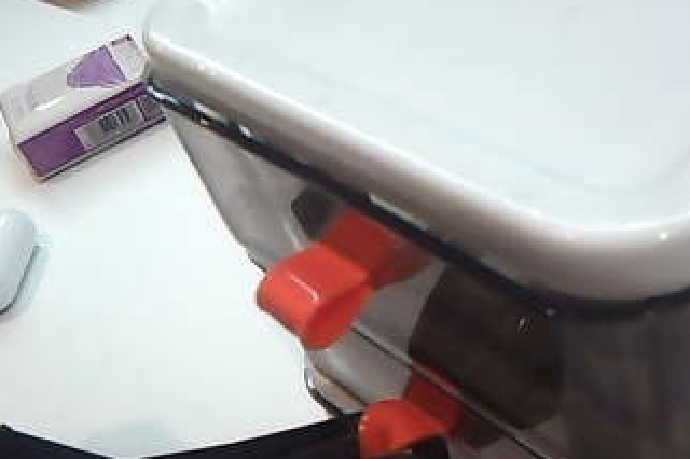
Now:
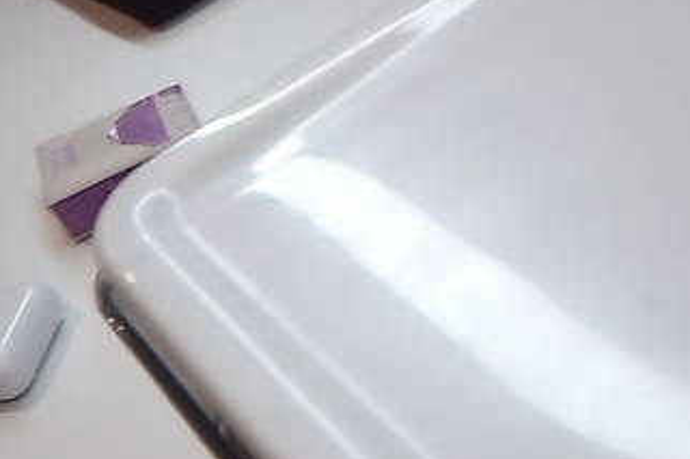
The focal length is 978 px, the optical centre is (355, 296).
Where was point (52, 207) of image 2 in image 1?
[19, 147]
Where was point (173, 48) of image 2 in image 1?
[115, 10]
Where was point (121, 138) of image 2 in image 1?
[80, 83]
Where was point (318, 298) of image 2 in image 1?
[339, 37]
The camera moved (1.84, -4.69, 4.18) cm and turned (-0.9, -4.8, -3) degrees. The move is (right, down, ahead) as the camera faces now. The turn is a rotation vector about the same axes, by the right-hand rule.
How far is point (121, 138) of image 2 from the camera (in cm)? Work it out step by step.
In image 1: (80, 83)
Lens distortion: small
With the camera's turn undone = (80, 83) rotated by (0.9, 4.8, 3) degrees = (177, 59)
Shift in y = 59 − 138 = -79 px
Pixels from centre = 59 − 296 = -237 px
Depth = (focal length × move down − pixels from centre × move ahead) ÷ shift = (978 × (-4.69) − (-237) × 4.18) ÷ (-79) = (-4586.82 − (-990.66)) ÷ (-79) = -3596.16 ÷ (-79) = 45.5 cm
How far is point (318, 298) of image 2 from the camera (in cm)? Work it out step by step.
In image 1: (339, 37)
Lens distortion: small
With the camera's turn undone = (339, 37) rotated by (0.9, 4.8, 3) degrees = (435, 21)
Shift in y = 21 − 298 = -277 px
Pixels from centre = 21 − 296 = -275 px
Depth = (focal length × move down − pixels from centre × move ahead) ÷ shift = (978 × (-4.69) − (-275) × 4.18) ÷ (-277) = (-4586.82 − (-1149.5)) ÷ (-277) = -3437.32 ÷ (-277) = 12.4 cm
